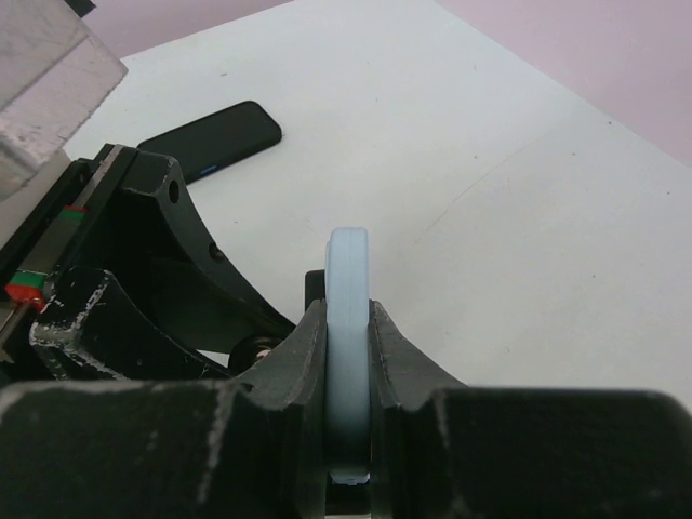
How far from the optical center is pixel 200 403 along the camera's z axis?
0.034m

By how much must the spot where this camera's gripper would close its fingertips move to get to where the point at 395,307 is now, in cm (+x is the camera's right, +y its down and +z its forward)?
(4.2, 2.4, 23.9)

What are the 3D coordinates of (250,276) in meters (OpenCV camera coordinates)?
(-0.094, 0.013, 0.396)

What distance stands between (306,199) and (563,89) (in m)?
0.410

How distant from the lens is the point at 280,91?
543 mm

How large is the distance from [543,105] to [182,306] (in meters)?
0.570

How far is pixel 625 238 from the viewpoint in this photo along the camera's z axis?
452 millimetres

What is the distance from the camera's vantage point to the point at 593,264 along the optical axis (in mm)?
430

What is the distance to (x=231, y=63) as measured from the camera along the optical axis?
56.8 centimetres

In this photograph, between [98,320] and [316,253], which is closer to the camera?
[98,320]

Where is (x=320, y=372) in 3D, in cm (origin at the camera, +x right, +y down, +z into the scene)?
(-0.7, 2.5, 9.5)

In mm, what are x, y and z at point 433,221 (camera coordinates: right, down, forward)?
(86, -44, 445)

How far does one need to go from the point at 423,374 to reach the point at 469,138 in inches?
19.15

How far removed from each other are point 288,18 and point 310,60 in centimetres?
10.9

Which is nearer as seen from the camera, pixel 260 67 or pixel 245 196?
pixel 245 196

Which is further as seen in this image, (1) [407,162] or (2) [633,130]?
(2) [633,130]

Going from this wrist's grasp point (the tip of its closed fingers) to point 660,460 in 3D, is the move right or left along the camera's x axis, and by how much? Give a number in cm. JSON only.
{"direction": "right", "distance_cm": 2.4}

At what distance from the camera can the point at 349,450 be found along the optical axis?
0.100 metres

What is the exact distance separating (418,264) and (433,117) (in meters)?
0.224

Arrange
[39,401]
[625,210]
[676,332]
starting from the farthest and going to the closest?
[625,210], [676,332], [39,401]

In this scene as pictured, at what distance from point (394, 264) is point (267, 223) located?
13.4cm

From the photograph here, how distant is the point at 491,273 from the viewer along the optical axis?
1.365 ft

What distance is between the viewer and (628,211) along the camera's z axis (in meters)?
0.472

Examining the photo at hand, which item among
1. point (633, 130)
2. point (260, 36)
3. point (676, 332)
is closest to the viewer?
point (676, 332)

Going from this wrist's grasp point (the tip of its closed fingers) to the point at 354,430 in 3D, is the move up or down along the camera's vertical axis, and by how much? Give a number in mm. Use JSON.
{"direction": "down", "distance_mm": 24}

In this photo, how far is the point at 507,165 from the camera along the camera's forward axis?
498 millimetres

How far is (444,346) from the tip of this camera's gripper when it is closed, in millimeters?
244
